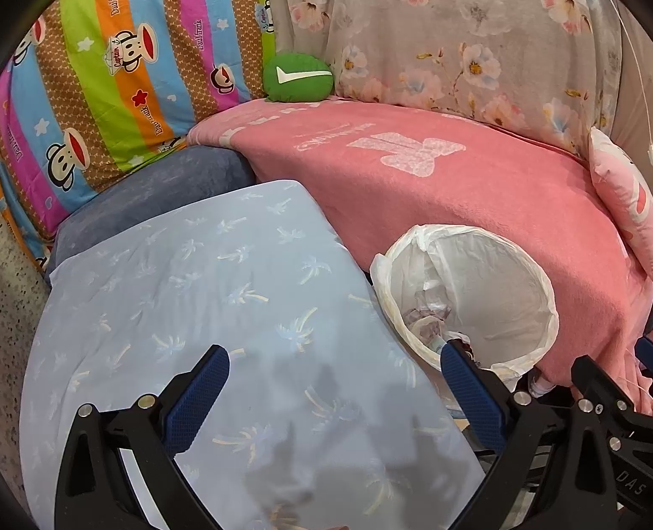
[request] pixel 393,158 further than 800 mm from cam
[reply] no
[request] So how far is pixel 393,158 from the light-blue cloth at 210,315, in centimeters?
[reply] roughly 43 cm
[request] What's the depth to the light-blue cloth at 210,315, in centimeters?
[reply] Roughly 29 cm from the viewpoint.
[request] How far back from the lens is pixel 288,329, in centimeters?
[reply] I'd estimate 27 cm.
